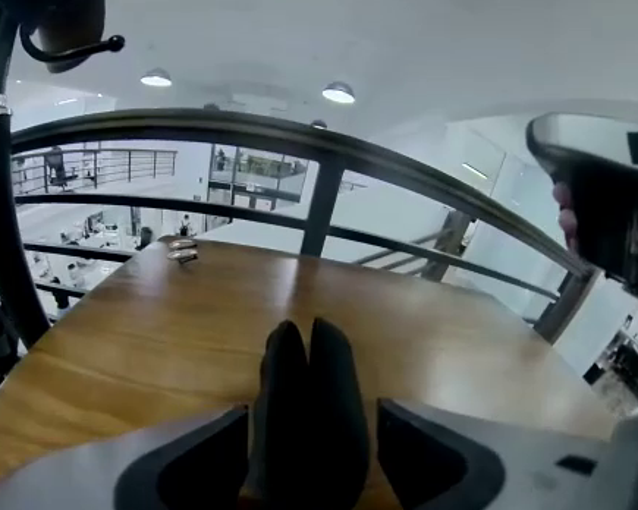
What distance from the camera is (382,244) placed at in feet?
2.10

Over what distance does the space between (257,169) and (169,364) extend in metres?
7.18

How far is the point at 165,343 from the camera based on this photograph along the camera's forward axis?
0.19 meters

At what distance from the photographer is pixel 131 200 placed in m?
0.50

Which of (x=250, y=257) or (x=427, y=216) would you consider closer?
(x=250, y=257)

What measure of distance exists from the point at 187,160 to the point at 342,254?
626.5cm

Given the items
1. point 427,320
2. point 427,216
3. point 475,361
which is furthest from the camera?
point 427,216

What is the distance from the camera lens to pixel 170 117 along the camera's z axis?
43.0 cm

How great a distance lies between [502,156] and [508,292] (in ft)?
7.40

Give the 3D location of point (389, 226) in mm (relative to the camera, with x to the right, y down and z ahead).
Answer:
(700, -297, 2190)

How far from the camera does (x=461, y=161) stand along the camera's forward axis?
121.08 inches

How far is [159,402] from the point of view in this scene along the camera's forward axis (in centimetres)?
13.3

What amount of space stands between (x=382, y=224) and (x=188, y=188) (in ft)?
21.21

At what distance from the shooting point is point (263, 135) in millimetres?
477

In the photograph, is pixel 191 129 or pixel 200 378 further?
pixel 191 129

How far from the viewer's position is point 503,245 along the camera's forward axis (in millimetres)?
3078

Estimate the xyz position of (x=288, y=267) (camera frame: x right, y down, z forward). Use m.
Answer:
(-0.061, 0.024, 0.435)

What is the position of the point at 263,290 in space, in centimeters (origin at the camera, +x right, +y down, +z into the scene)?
(-8.6, 5.4, 33.2)

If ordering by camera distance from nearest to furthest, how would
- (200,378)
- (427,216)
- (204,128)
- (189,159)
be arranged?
(200,378) < (204,128) < (427,216) < (189,159)

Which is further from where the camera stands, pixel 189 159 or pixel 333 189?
pixel 189 159

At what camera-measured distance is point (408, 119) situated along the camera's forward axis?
11.828 feet

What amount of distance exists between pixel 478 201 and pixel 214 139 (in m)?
0.73

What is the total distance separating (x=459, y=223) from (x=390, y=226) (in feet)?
2.58
